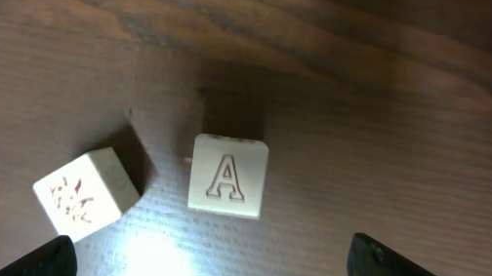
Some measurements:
I need the width of the white block at [86, 192]. In cm, please.

The span of the white block at [86, 192] from edge to edge is 3.8 centimetres.

Tell me how far into the scene the white block at [86, 192] sits, measured from the camera. In cm, please.

The camera's distance to the white block at [86, 192] comes out to 13.3 centimetres.

